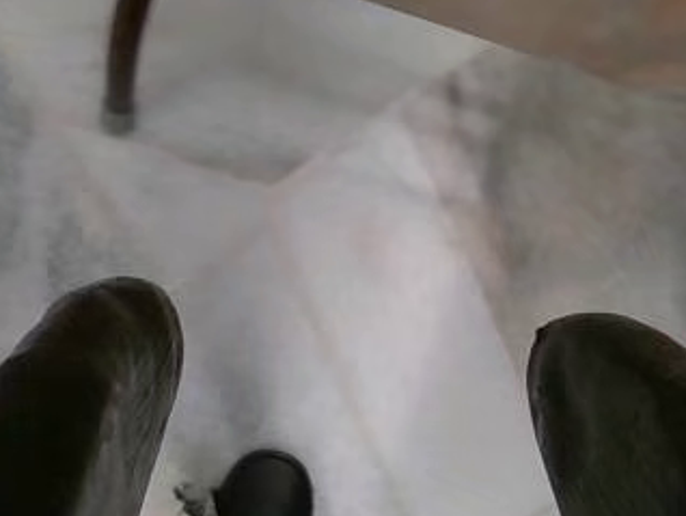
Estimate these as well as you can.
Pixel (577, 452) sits 9.1 cm from the camera.
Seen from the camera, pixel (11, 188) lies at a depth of 62.1 cm.
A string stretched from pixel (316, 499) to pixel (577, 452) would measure 56.7 cm.
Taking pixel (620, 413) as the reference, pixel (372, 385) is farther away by 56.1 cm.
